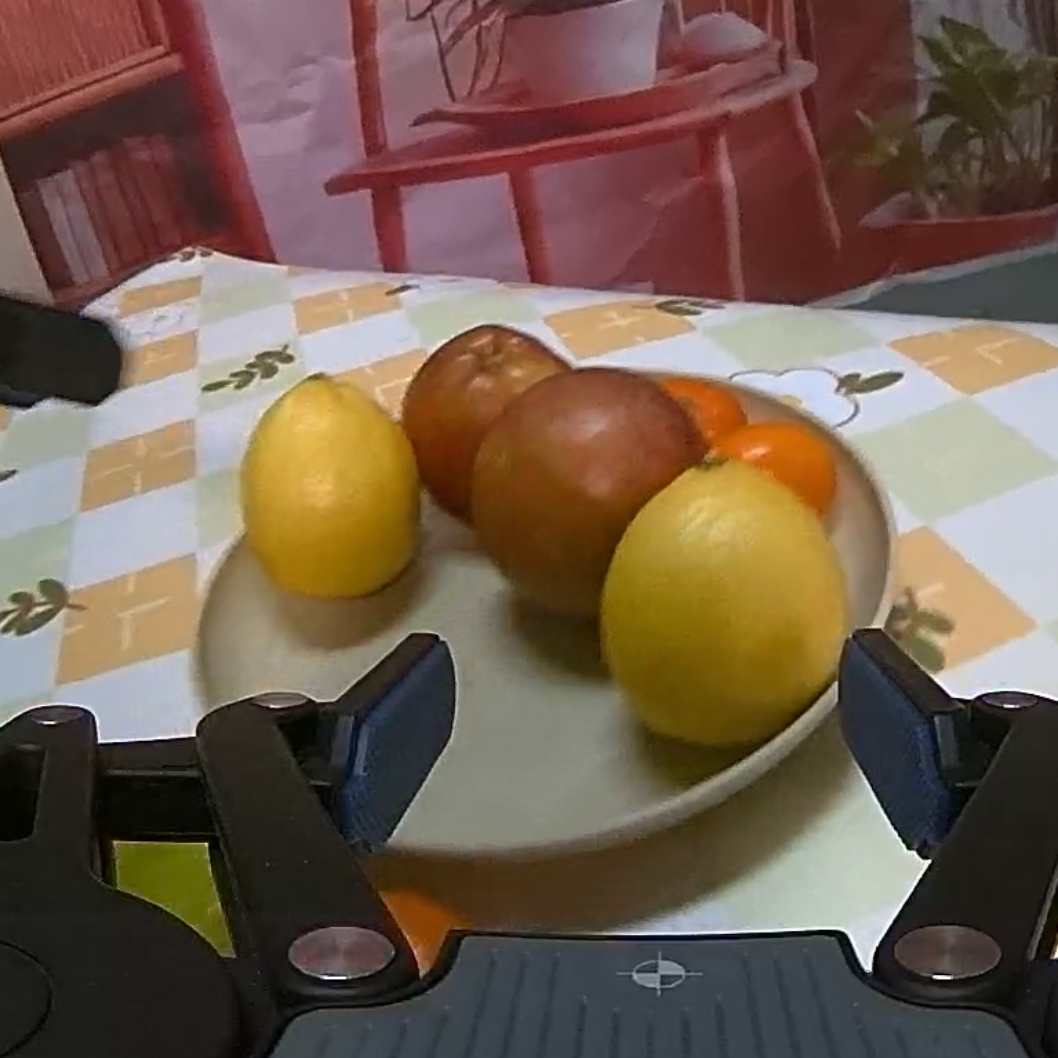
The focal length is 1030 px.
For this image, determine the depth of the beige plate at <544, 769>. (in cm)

24.3 cm

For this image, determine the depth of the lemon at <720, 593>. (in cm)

21.8 cm

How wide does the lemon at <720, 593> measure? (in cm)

5.9 cm

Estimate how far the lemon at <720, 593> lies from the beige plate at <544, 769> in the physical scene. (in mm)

69 mm

